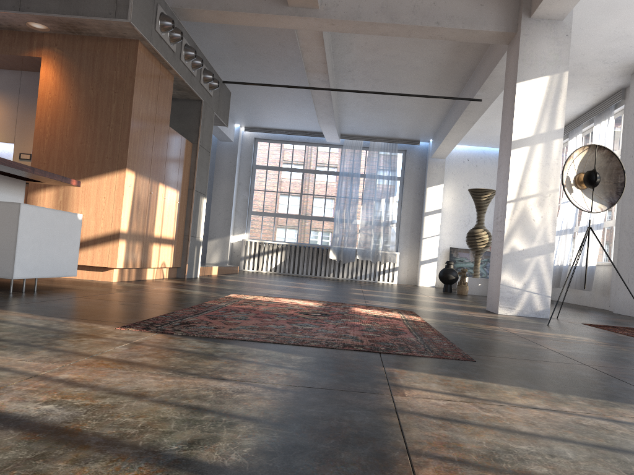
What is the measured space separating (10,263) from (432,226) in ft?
39.4

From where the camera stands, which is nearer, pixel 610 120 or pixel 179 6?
pixel 179 6

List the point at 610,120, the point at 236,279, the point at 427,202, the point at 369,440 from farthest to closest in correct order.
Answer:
1. the point at 427,202
2. the point at 610,120
3. the point at 236,279
4. the point at 369,440

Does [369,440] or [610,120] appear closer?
[369,440]

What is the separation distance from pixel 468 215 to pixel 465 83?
5584mm

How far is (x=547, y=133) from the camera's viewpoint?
20.8 ft

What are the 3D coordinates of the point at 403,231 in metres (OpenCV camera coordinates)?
(1.77, -0.51, 15.26)

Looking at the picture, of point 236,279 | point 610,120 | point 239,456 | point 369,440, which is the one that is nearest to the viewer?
point 239,456

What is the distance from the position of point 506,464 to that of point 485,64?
845cm

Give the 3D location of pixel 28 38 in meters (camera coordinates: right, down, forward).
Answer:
(-3.50, -2.37, 6.15)

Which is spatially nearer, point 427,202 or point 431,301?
point 431,301

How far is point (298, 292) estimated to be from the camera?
720 cm

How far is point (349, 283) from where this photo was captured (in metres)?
12.1

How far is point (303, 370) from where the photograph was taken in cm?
212

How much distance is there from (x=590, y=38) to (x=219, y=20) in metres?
5.22

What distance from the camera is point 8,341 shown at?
2.19 meters

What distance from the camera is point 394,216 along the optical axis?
49.0 feet

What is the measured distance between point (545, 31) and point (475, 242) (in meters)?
6.28

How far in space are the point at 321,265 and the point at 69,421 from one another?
1402 cm

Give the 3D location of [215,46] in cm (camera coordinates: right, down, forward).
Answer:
(-216, -350, 946)

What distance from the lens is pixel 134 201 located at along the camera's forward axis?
636 centimetres

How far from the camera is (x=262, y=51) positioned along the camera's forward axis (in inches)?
374

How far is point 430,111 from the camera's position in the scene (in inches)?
479
